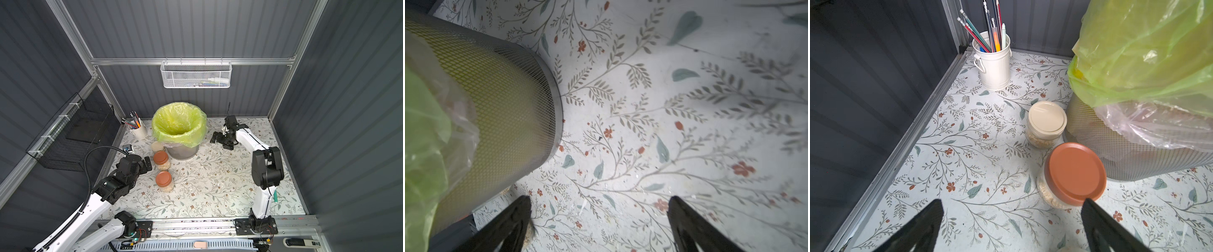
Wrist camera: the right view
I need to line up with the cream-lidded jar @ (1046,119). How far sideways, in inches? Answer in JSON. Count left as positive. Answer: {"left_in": -3}
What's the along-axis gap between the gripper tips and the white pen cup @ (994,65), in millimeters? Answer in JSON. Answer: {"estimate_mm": 316}
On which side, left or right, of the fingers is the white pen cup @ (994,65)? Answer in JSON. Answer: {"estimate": "left"}
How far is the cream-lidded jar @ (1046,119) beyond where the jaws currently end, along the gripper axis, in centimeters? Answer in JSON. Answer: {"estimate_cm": 20}
